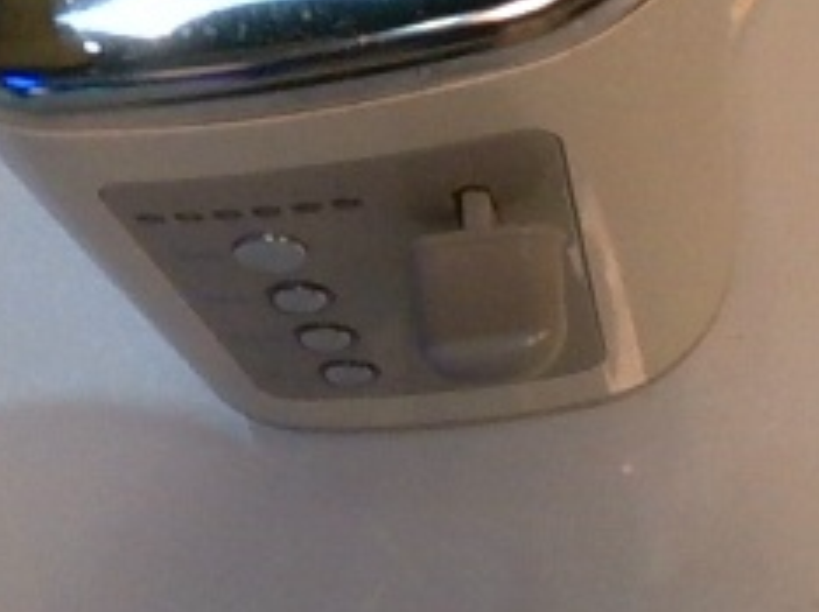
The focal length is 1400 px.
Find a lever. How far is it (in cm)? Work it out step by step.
Position in the image: (488, 292)
Endpoints: (418, 283), (565, 283)
Size in pixels = 565 - 418 = 147 px
Real size ≈ 2.8 cm
Distance from the camera = focal length · real size / size in pixels = 1400 · 2.8 / 147 = 26.7 cm
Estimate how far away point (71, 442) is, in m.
0.41
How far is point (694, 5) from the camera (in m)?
0.23
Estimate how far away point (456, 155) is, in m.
0.23
